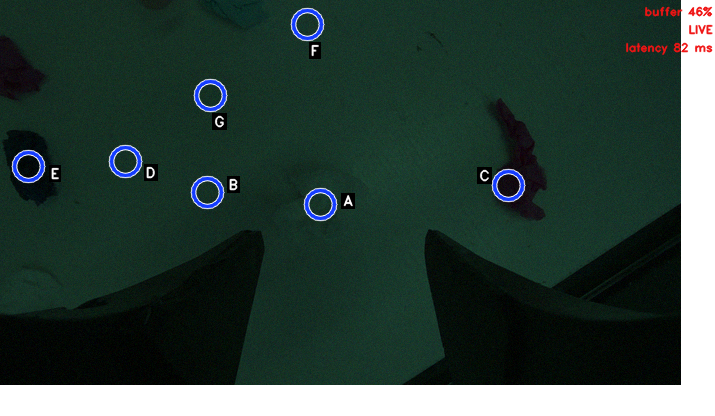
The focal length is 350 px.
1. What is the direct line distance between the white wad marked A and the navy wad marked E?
22.7 cm
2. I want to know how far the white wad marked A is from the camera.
28.4 cm
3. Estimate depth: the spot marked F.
28.7 cm
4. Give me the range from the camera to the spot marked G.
28.5 cm
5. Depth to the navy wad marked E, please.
26.5 cm
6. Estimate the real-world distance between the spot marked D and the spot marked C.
31.5 cm
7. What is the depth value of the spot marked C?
28.5 cm
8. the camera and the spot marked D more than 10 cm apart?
yes
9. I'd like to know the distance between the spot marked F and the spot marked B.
16.2 cm
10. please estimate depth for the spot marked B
28.7 cm
